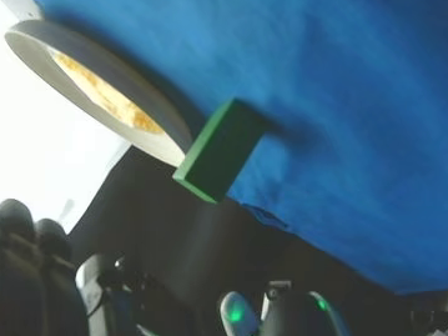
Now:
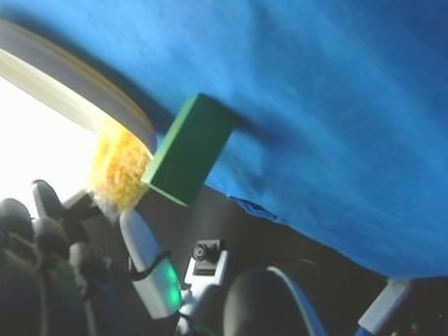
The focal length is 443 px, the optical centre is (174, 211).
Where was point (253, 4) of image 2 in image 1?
[307, 18]
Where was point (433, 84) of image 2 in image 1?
out of view
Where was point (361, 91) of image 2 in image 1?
[393, 101]
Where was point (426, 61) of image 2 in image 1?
out of view
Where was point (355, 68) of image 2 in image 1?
[391, 79]
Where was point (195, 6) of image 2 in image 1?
[250, 17]
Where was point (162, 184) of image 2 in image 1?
[194, 180]
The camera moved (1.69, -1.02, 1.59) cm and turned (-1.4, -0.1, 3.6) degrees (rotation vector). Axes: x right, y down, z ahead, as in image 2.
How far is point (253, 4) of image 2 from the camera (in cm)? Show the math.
Match in image 1: (307, 18)
Lens distortion: too large to triangulate
Depth by eye ≈ 12.0 cm
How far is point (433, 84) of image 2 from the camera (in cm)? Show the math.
Match in image 1: out of view, so can't triangulate
Depth by eye ≈ 10.8 cm
